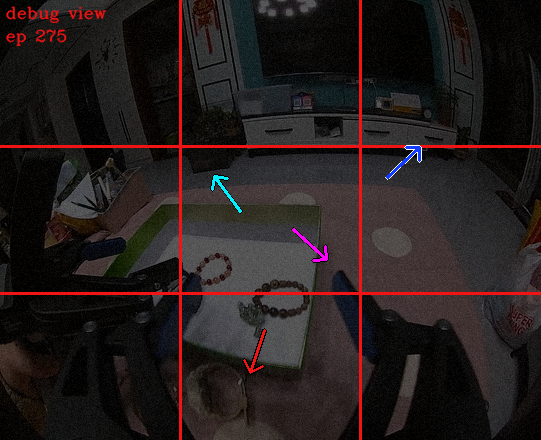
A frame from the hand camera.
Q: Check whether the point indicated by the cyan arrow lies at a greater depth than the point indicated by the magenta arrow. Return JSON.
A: {"value": true}
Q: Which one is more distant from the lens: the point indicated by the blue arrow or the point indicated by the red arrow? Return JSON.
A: {"value": "point indicated by the blue arrow"}
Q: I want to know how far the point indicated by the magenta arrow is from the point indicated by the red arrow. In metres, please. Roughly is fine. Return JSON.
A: {"value_m": 0.19}
